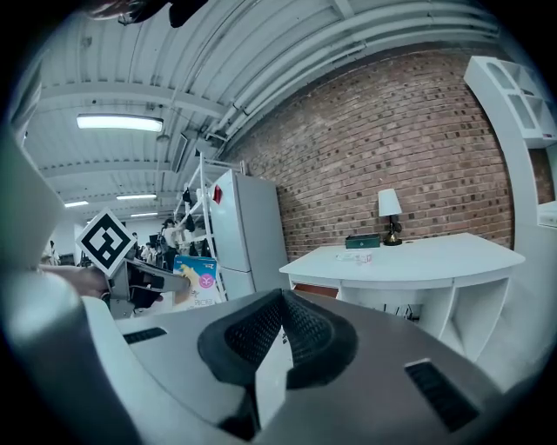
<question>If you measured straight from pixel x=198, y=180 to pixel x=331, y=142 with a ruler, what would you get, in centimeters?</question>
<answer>Roughly 186.0 centimeters</answer>
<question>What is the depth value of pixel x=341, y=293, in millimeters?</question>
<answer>Roughly 614 millimeters</answer>
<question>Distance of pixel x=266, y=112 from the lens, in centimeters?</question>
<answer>Roughly 160.4 centimeters</answer>
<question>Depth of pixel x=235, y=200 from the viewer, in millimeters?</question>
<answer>Roughly 1059 millimeters</answer>
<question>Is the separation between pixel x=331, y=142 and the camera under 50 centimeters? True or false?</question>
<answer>False</answer>
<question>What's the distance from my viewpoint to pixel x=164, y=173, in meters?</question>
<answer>Roughly 2.988 meters</answer>
